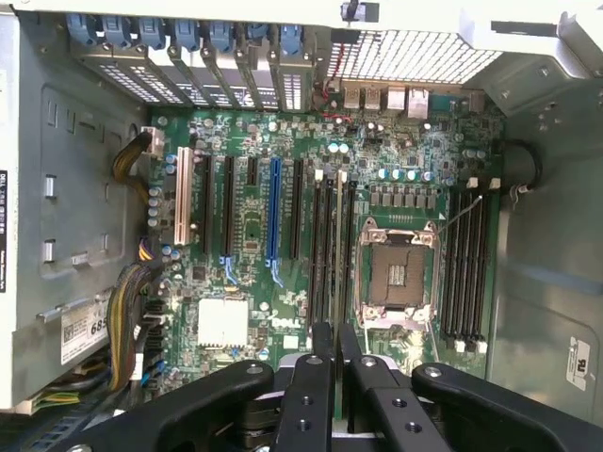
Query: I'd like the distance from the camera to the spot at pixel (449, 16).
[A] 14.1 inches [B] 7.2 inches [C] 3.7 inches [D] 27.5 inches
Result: B
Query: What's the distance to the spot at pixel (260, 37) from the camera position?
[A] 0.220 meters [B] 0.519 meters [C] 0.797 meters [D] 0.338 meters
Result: A
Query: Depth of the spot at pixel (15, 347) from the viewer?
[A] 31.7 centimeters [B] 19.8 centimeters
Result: B
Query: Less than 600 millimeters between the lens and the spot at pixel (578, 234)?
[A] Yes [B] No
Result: A
